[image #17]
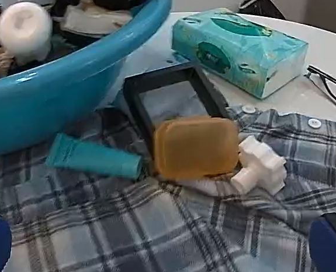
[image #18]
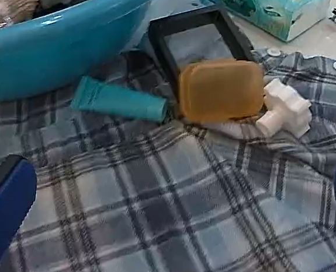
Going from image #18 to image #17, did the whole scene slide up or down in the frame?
down
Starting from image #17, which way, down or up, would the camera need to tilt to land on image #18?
down
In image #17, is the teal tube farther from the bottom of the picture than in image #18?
no
